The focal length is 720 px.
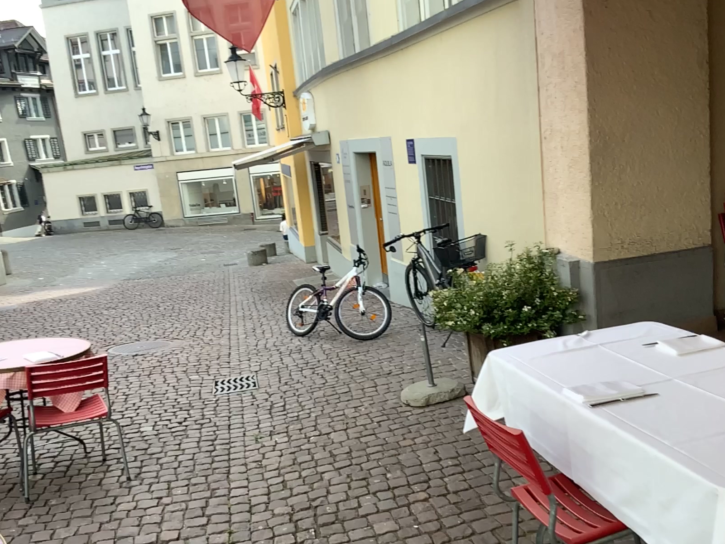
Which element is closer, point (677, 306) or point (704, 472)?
point (704, 472)

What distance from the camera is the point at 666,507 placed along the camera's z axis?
178 cm

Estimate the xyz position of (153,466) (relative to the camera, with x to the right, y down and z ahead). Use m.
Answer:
(-1.26, 1.17, 4.35)

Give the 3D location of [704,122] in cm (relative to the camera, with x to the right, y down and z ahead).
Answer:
(219, -95, 467)

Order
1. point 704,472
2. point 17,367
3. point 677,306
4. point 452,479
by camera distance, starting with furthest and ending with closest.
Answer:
point 677,306, point 17,367, point 452,479, point 704,472

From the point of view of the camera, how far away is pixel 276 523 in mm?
3422

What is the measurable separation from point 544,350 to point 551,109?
2.37m

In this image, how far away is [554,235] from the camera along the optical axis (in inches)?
192

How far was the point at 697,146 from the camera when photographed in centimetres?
468

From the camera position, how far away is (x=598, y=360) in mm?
2578

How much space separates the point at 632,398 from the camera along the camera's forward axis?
2151 millimetres

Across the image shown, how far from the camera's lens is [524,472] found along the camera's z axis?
84.7 inches

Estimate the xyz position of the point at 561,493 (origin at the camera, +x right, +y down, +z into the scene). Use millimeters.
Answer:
(602, 669, 2200)

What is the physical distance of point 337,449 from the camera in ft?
14.1

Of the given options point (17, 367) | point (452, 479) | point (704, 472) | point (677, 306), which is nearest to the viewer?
point (704, 472)

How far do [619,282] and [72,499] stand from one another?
350cm

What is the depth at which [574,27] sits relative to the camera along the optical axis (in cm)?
441

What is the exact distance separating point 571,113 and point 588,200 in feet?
1.83

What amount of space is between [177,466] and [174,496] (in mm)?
462

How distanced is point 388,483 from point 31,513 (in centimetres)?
186

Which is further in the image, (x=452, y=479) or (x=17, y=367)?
(x=17, y=367)

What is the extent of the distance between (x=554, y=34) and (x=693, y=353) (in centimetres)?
273
